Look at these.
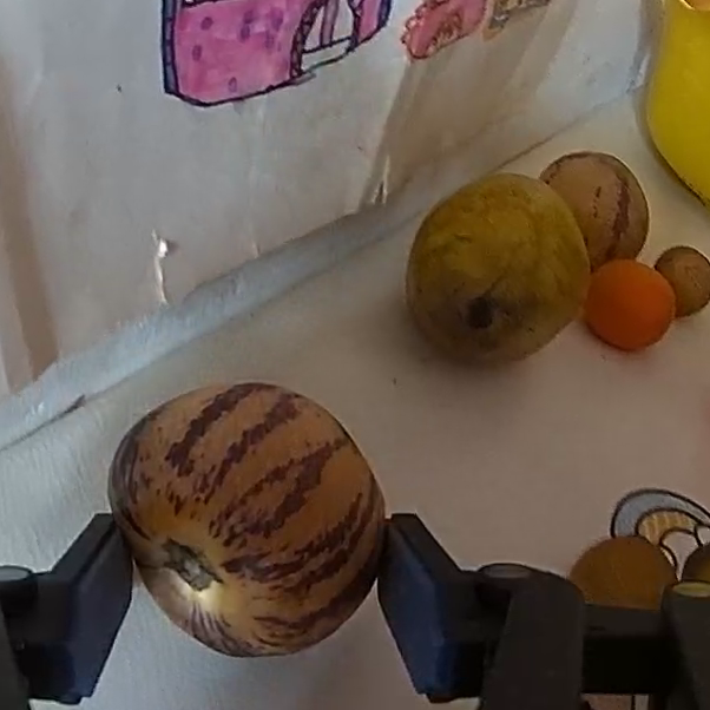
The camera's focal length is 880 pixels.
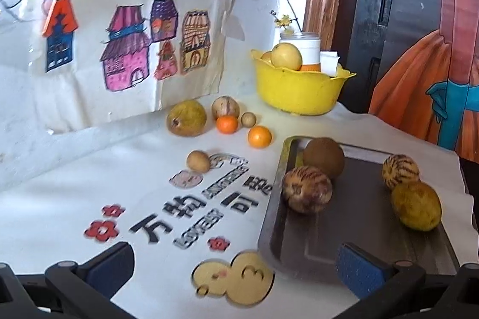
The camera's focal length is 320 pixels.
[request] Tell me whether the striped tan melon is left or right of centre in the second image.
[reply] Right.
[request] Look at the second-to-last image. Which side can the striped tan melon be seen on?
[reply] Left.
